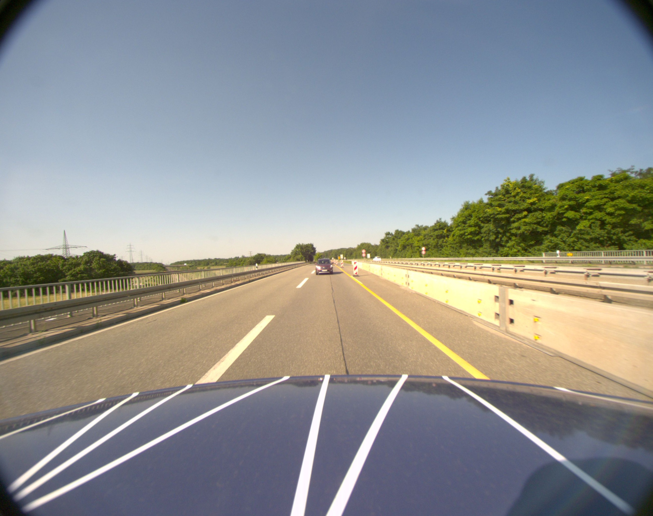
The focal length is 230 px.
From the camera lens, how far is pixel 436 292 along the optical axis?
283 inches

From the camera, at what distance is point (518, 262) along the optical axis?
2478 centimetres

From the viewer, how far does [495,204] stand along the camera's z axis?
93.6 ft

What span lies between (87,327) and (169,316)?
1.78m

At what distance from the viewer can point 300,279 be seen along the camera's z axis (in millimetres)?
18162

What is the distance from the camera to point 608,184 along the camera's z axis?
69.8 ft

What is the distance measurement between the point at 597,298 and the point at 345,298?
22.5 feet

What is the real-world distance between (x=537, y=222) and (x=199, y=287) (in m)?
34.3

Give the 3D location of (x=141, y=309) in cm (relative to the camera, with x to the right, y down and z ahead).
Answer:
(-666, 173, 818)

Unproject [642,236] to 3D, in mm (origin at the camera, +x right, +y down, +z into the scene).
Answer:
(28735, -2146, 20928)

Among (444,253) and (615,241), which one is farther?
(444,253)

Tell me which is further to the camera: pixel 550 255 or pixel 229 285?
pixel 550 255

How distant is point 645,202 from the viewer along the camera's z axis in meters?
18.2

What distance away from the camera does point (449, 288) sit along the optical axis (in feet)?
20.8

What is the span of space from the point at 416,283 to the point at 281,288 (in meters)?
7.33

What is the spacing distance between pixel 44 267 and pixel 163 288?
355 feet

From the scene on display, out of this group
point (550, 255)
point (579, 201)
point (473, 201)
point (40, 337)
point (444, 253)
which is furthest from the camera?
point (444, 253)

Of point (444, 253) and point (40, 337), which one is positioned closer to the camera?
point (40, 337)

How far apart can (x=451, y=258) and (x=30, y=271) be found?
120 m

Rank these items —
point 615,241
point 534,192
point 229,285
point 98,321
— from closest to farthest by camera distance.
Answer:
point 98,321 → point 229,285 → point 615,241 → point 534,192

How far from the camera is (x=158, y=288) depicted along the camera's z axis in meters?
10.1

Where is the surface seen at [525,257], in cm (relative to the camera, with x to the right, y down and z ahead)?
(2086, -31, 2423)

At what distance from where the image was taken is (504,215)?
90.6ft
